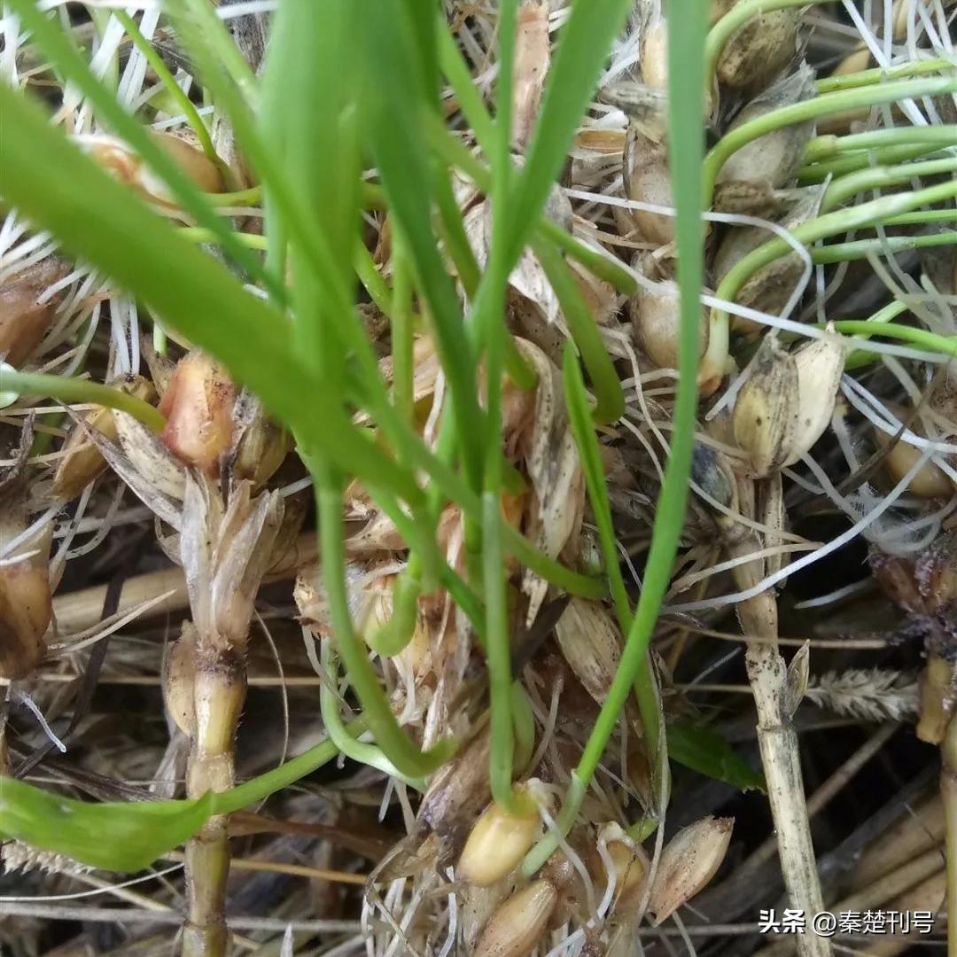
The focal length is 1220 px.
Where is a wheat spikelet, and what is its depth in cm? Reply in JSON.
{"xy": [866, 693], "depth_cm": 11.1}
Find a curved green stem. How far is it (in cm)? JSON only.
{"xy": [611, 547], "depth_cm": 8.4}
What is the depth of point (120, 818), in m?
0.075
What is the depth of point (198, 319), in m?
0.055
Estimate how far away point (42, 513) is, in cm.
10.1
